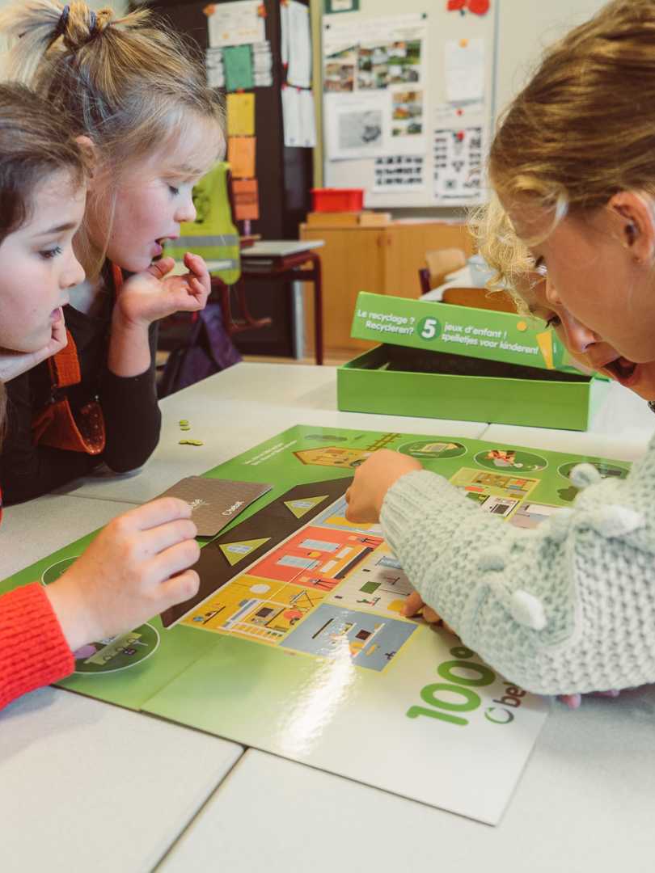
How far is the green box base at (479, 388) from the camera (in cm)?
117.6
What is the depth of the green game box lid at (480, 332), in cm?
123.5
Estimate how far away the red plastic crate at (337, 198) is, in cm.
445.7
